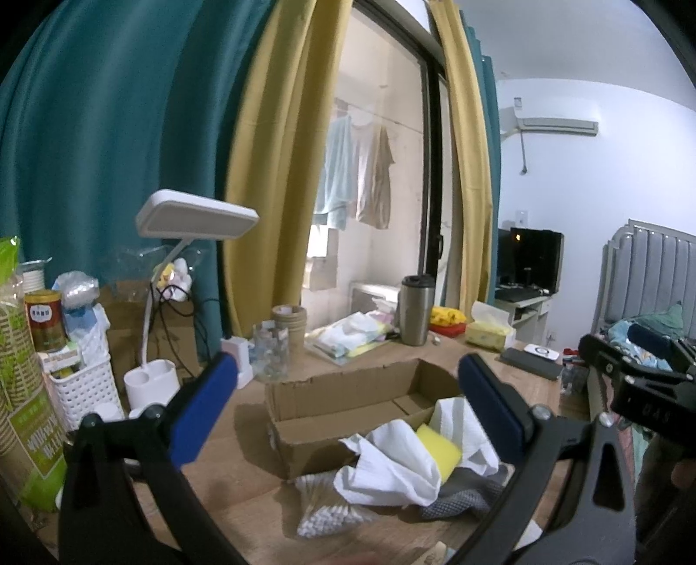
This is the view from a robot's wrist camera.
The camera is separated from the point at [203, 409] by 8 cm.
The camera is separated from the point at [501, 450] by 6 cm.
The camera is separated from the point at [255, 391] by 41 cm.
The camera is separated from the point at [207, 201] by 21 cm.
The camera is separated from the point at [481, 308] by 62 cm.
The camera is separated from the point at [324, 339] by 60 cm.
